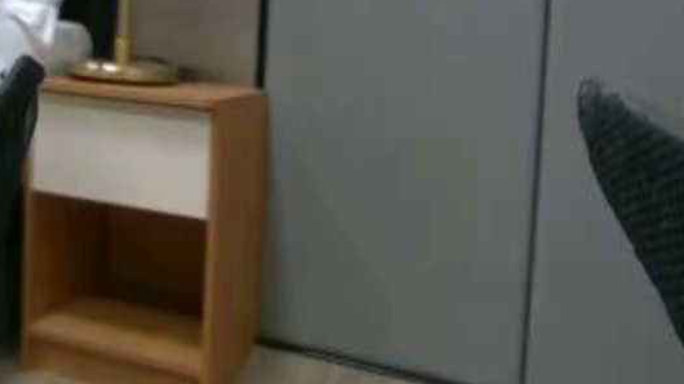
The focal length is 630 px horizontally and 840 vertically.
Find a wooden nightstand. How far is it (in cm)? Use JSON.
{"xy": [145, 236], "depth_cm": 143.9}
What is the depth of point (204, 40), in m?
1.383
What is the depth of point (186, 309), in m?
1.331
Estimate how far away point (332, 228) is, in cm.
132.6
